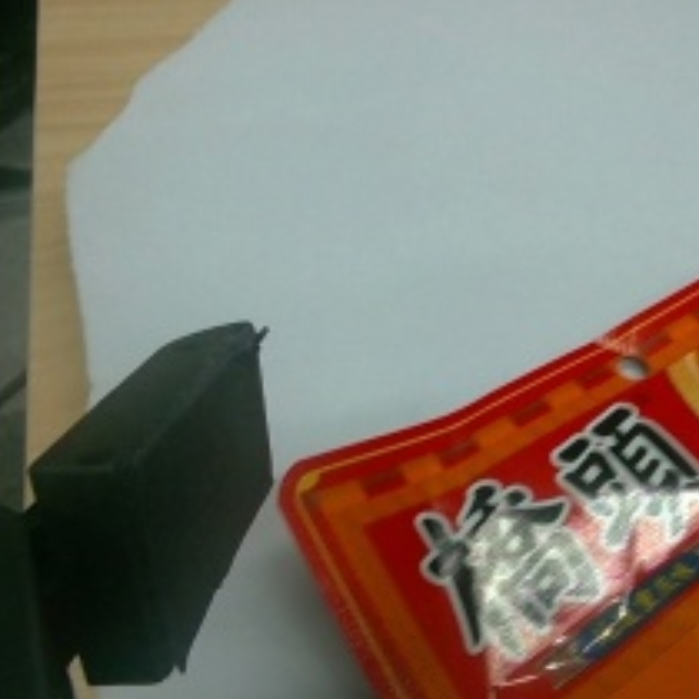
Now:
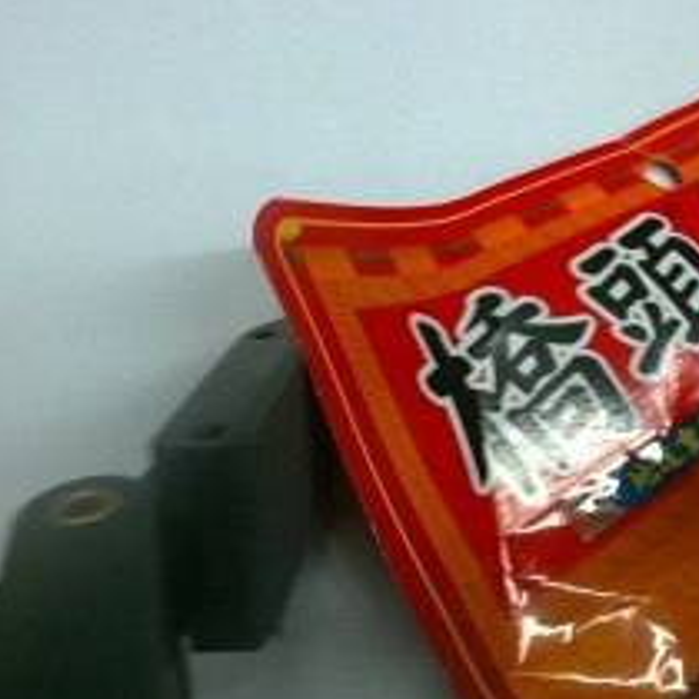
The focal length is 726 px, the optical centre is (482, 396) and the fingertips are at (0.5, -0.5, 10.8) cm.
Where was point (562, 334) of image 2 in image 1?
[543, 516]
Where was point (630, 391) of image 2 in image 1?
[597, 560]
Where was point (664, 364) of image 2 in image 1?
[626, 535]
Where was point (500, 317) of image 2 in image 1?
[493, 505]
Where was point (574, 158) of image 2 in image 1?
[557, 361]
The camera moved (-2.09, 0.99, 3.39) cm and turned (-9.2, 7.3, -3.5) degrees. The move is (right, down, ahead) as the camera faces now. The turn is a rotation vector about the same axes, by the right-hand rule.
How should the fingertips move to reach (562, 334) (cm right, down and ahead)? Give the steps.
Same point in image 1: (543, 516)
Lens distortion: small
Without the rotation = (543, 516) rotated by (9.2, -7.3, 3.5) degrees = (446, 399)
Parallax in x = 446 − 562 = -116 px
Pixels from centre = 446 − 482 = -36 px
Depth = (focal length × move right − pixels from centre × move ahead) / parallax = (726 × (-2.09) − (-36) × 3.39) / (-116) = (-1517.34 − (-122.04)) / (-116) = -1395.3 / (-116) = 12.0 cm
Right of the camera = (x − centre x) × depth / focal length = (562 − 482) × 12.0 / 726 = 1.3 cm
Down from the camera = (y − centre y) × depth / focal length = (334 − 396) × 12.0 / 726 = -1.0 cm
Offset = (right, down, depth) − fingertips = (1.3, -1.0, 12.0) − (0.5, -0.5, 10.8) = (0.8, -0.5, 1.2) cm
Between the fingers? maybe
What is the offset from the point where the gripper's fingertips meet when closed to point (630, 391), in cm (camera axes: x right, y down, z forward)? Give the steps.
Same point in image 1: (597, 560)
Lens distortion: small
Without the rotation = (597, 560) rotated by (9.2, -7.3, 3.5) degrees = (496, 443)
Parallax in x = 496 − 630 = -134 px
Pixels from centre = 496 − 482 = 14 px
Depth = (focal length × move right − pixels from centre × move ahead) / parallax = (726 × (-2.09) − 14 × 3.39) / (-134) = (-1517.34 − 47.46) / (-134) = -1564.8 / (-134) = 11.7 cm
Right of the camera = (x − centre x) × depth / focal length = (630 − 482) × 11.7 / 726 = 2.4 cm
Down from the camera = (y − centre y) × depth / focal length = (391 − 396) × 11.7 / 726 = -0.1 cm
Offset = (right, down, depth) − fingertips = (2.4, -0.1, 11.7) − (0.5, -0.5, 10.8) = (1.9, 0.4, 0.9) cm
Between the fingers? maybe
